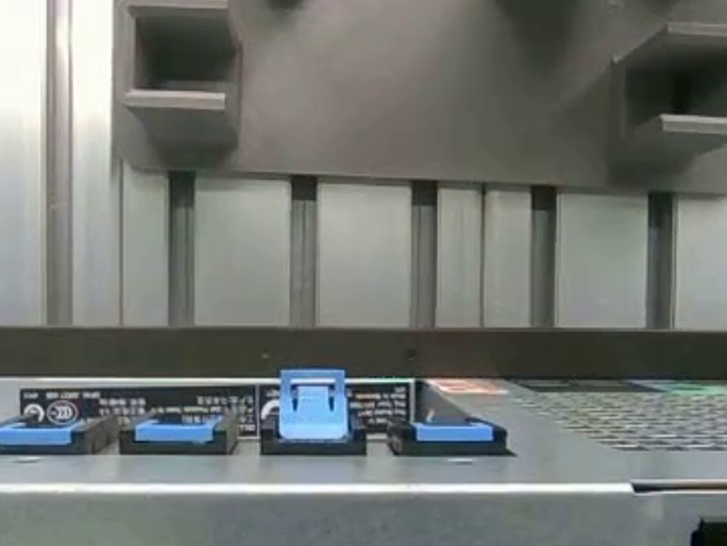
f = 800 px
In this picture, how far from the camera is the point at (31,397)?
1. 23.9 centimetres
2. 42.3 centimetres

1.

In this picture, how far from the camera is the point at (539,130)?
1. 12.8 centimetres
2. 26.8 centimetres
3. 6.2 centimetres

2.

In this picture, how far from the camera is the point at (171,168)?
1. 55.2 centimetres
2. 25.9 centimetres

2.

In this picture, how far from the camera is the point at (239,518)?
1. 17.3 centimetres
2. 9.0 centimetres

2.

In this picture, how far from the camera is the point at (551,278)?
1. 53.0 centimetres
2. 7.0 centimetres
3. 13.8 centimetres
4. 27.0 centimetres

4.

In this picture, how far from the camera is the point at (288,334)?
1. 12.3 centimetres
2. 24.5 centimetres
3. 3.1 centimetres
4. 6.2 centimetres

2.

